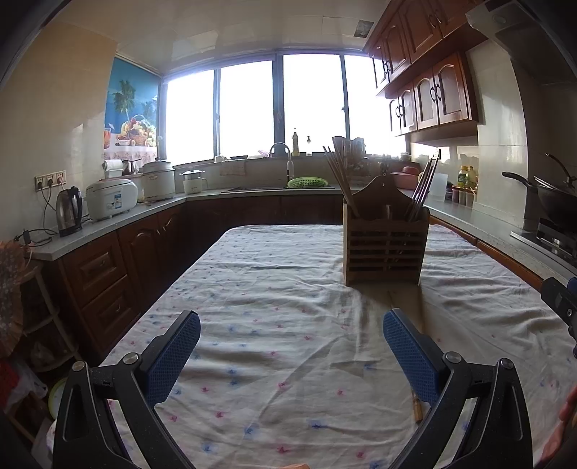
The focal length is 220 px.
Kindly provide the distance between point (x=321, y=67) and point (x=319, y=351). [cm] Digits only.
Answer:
244.8
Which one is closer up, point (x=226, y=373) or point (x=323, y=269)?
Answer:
point (x=226, y=373)
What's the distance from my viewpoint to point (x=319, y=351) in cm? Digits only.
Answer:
23.5
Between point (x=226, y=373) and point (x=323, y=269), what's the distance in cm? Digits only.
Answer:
28.4
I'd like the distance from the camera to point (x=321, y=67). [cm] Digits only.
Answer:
169.9
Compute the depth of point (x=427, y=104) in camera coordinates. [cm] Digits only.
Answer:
103.3
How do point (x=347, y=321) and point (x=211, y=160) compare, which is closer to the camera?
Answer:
point (x=347, y=321)
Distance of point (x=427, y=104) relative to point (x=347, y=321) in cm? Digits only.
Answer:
151.4
